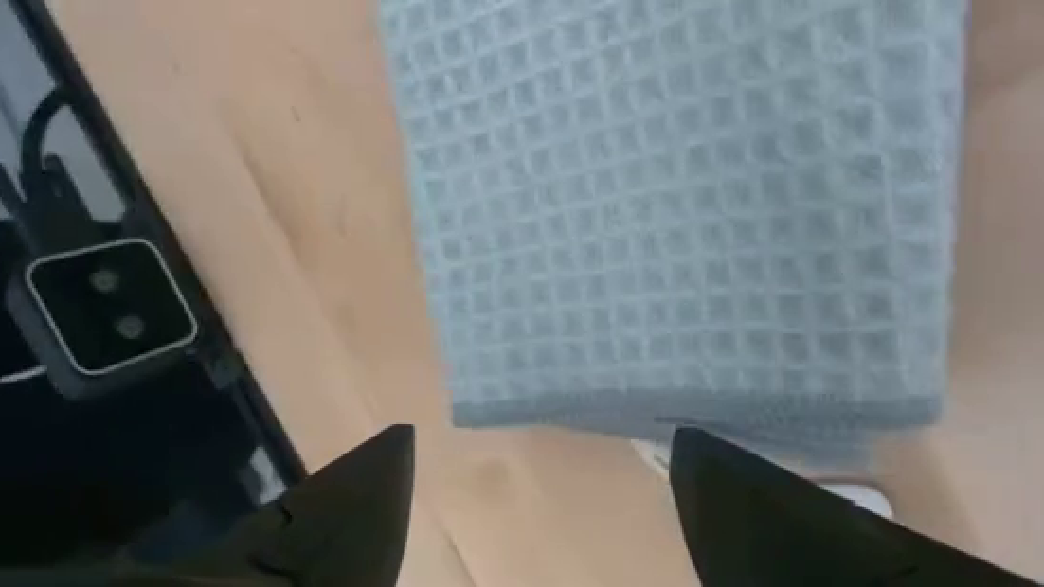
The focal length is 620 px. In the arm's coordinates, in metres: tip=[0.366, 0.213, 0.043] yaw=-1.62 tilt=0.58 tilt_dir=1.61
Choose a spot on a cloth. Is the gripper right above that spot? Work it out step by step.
Cloth: at (684, 154)
Where the gripper would land: (653, 351)
Gap right in the picture ≈ 0.006 m
Gap up in the picture ≈ 0.047 m
Picture right, in the arm's axes = (cos(yaw), sin(yaw)) = (cos(-1.62), sin(-1.62)) = (-0.049, -0.999)
Picture up, in the arm's axes = (-sin(yaw), cos(yaw)) = (0.999, -0.049)
Move = gap right * picture right + gap up * picture up = 0.006 * (-0.049, -0.999) + 0.047 * (0.999, -0.049) = (0.047, -0.008) m
New position = tip + move = (0.366, 0.213) + (0.047, -0.008) = (0.413, 0.205) m
Length of the move = sqrt(0.047^2 + (-0.008)^2) = 0.048 m
Lined up (within 0.02 m)? 0.048 >= 0.02, so no
